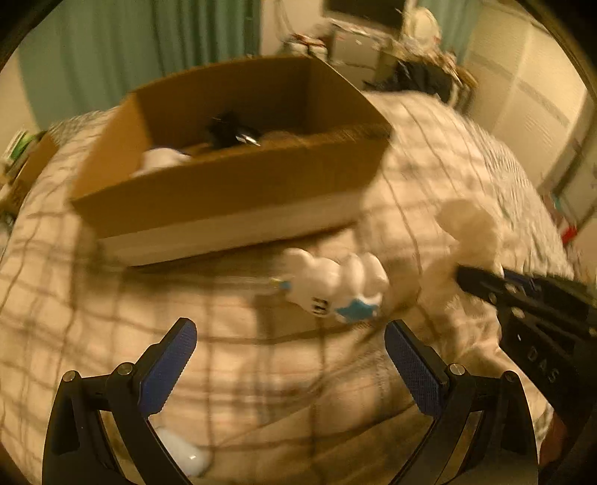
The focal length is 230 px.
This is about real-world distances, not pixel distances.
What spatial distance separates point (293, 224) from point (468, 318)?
0.565 feet

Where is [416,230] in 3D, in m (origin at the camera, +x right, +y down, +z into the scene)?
(0.121, -0.024, 0.195)

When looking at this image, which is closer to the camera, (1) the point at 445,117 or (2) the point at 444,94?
(1) the point at 445,117

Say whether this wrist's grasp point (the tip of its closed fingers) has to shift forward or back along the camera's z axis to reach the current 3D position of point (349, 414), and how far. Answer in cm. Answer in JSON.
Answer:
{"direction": "back", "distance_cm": 2.0}

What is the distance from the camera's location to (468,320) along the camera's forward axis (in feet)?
0.481

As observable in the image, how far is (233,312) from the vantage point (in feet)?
0.589

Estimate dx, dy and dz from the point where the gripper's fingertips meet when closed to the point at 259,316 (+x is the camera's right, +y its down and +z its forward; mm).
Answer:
(-24, 14, 48)

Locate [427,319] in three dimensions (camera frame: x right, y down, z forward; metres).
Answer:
(0.105, 0.049, 0.148)

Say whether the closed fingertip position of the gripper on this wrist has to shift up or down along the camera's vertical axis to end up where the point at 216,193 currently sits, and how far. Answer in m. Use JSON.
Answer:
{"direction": "up", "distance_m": 0.070}

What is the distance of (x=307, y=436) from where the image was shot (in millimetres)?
106

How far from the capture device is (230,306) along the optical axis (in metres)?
0.181

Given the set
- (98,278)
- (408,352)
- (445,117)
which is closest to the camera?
(408,352)

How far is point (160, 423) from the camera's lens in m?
0.121

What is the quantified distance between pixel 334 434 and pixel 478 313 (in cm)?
16.2

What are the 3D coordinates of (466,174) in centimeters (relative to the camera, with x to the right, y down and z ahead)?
(25.9, -11.9, 24.7)

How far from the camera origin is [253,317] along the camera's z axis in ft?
0.584

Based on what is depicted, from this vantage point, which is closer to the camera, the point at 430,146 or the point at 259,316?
the point at 259,316

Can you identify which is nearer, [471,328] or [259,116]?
[471,328]

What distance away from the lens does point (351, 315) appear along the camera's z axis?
14.3 cm

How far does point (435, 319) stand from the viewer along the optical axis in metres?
0.145

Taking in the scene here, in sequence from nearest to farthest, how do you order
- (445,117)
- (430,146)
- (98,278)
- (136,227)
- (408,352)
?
(408,352) → (136,227) → (98,278) → (430,146) → (445,117)

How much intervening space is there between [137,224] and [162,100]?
0.184m

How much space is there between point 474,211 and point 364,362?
0.130 metres

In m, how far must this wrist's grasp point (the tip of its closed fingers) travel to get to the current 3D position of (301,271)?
0.030

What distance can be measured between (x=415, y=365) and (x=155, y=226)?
16.1 cm

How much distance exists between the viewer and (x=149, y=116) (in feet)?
0.669

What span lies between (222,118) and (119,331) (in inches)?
9.74
